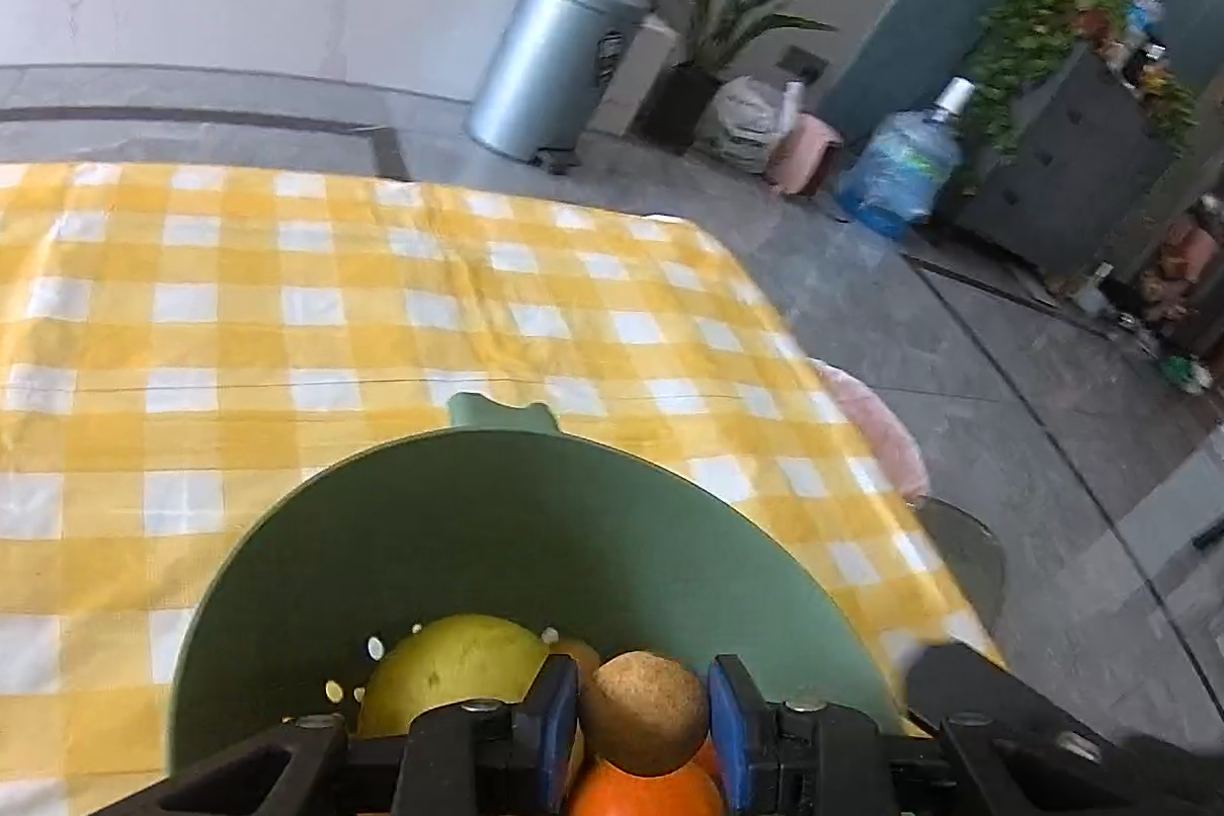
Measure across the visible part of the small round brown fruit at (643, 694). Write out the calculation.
Actual span ≈ 2.4 cm
Opposite edges: (641, 650), (647, 776)
Span in the image = √((647 − 641)² + (776 − 650)²) = 126 px
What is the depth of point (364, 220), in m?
0.372
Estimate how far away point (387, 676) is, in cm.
17.7
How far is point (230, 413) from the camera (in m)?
0.258
